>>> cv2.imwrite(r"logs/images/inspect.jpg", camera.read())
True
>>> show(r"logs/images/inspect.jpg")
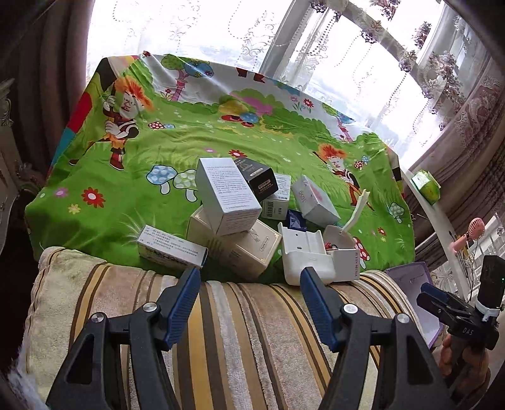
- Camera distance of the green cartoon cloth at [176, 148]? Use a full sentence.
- From the viewpoint of this photo, the green cartoon cloth at [176, 148] is 335mm away.
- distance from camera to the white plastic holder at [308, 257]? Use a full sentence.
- In this image, the depth of the white plastic holder at [308, 257] is roughly 204mm.
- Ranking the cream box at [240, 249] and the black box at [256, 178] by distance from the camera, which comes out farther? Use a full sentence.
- Between the cream box at [240, 249] and the black box at [256, 178], the object deeper in the scene is the black box.
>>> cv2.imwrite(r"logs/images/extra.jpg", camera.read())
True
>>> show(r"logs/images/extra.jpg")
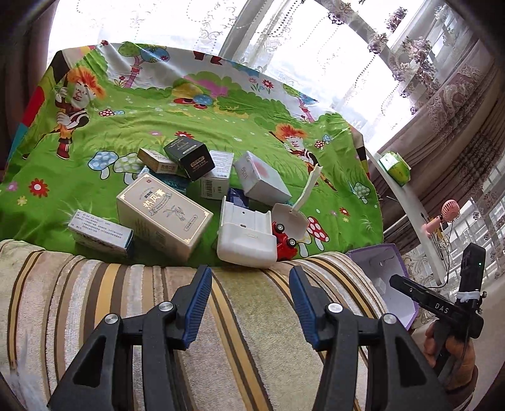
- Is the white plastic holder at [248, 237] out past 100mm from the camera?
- Yes
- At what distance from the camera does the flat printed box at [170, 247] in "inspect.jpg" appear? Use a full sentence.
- Seen from the camera, the flat printed box at [170, 247] in "inspect.jpg" lies at a depth of 181mm.
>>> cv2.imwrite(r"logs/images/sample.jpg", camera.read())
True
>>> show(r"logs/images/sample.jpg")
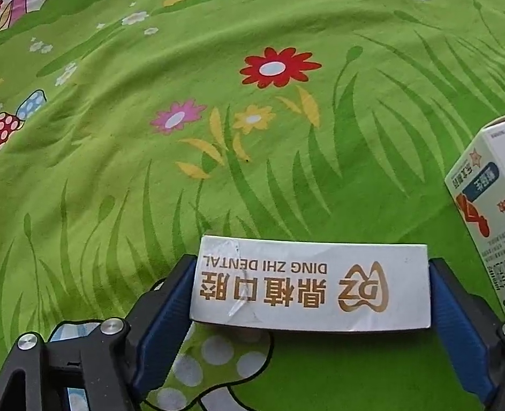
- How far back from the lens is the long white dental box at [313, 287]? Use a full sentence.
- From where the picture was taken, the long white dental box at [313, 287] is about 101mm away.
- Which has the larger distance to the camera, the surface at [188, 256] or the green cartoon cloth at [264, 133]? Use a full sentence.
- Between the surface at [188, 256] and the green cartoon cloth at [264, 133], the greater distance from the camera belongs to the green cartoon cloth at [264, 133].
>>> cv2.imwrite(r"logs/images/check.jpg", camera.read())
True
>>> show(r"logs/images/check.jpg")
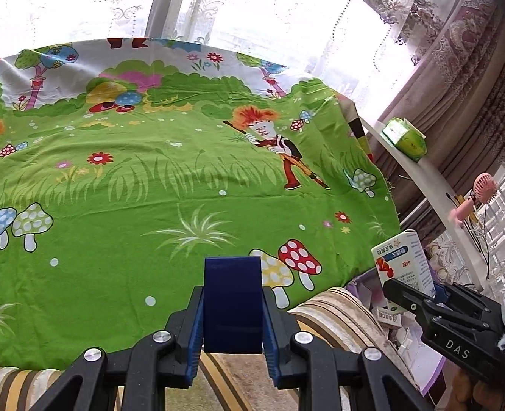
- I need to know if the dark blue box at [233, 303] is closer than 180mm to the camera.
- Yes
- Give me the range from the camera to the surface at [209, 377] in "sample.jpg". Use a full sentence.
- From where the picture was taken, the surface at [209, 377] in "sample.jpg" is about 109mm away.
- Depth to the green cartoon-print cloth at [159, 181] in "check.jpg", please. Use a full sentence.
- The green cartoon-print cloth at [159, 181] in "check.jpg" sits 291mm from the camera.
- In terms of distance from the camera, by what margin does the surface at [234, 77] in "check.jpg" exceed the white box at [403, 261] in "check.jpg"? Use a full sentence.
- How much farther the surface at [234, 77] in "check.jpg" is than the white box at [403, 261] in "check.jpg" from the camera: 375mm.
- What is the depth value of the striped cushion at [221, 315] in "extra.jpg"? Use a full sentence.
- The camera sees the striped cushion at [221, 315] in "extra.jpg" at a depth of 125mm.
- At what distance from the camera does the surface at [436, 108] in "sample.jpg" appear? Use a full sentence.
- The z-distance from the camera to the surface at [436, 108] in "sample.jpg" is 138mm.
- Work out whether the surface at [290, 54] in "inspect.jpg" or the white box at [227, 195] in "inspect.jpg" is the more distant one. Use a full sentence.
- Between the surface at [290, 54] in "inspect.jpg" and the white box at [227, 195] in "inspect.jpg", the one lying at greater depth is the surface at [290, 54] in "inspect.jpg".
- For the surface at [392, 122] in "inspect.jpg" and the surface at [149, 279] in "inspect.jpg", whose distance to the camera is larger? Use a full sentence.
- Comparing the surface at [392, 122] in "inspect.jpg" with the surface at [149, 279] in "inspect.jpg", the object at greater depth is the surface at [392, 122] in "inspect.jpg".
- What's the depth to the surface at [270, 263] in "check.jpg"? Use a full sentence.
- The surface at [270, 263] in "check.jpg" has a depth from the camera of 267mm.
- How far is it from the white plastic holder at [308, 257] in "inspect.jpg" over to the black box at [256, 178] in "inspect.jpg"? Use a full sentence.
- The vector from the white plastic holder at [308, 257] in "inspect.jpg" to the black box at [256, 178] in "inspect.jpg" has a length of 117mm.
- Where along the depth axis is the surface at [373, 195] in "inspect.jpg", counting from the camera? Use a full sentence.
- In camera coordinates, the surface at [373, 195] in "inspect.jpg" has a depth of 486mm.
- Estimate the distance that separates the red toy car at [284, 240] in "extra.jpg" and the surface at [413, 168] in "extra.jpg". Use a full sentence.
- Between the red toy car at [284, 240] in "extra.jpg" and the surface at [413, 168] in "extra.jpg", the distance is 1278mm.
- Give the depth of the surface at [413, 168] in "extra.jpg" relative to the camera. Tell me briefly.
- The surface at [413, 168] in "extra.jpg" is at a depth of 910mm.
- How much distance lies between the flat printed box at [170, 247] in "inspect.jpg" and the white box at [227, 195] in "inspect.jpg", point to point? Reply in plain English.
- Straight-line distance, the flat printed box at [170, 247] in "inspect.jpg" to the white box at [227, 195] in "inspect.jpg": 77mm.
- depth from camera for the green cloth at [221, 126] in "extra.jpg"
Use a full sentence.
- Measured from the camera, the green cloth at [221, 126] in "extra.jpg" is 430mm away.
